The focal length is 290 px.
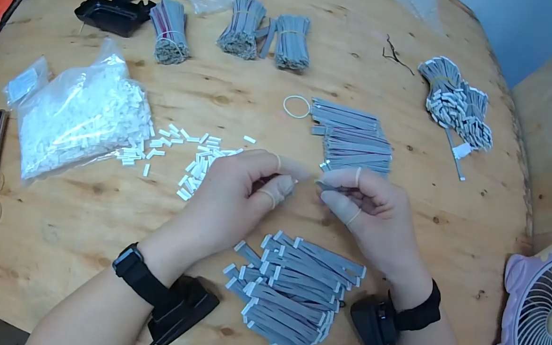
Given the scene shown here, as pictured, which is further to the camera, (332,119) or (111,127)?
(332,119)

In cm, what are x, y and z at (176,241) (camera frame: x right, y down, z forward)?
(-7.6, 5.3, 21.0)

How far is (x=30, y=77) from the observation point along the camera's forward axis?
0.269m

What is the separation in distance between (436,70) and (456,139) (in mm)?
113

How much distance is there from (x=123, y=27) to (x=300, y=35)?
240mm

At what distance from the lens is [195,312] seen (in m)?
0.231

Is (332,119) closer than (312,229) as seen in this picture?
No

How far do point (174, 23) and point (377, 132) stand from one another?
282 millimetres

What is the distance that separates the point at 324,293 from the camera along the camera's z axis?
280 millimetres

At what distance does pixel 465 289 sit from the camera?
34.0 cm

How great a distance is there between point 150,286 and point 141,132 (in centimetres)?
16.7

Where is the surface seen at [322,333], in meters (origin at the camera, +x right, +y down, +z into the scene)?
(0.057, 0.163, 0.268)

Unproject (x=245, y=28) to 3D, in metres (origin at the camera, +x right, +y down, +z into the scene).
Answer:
(-0.028, -0.175, 0.321)

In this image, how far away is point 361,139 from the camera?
0.340m

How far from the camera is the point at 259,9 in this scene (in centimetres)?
35.3

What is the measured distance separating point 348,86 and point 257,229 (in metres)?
0.233

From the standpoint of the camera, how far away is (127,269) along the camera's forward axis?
0.188 m

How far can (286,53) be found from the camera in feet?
1.097

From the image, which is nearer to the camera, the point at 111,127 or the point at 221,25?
the point at 111,127

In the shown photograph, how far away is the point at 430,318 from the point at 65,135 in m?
0.414

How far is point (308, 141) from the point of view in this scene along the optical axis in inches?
13.14
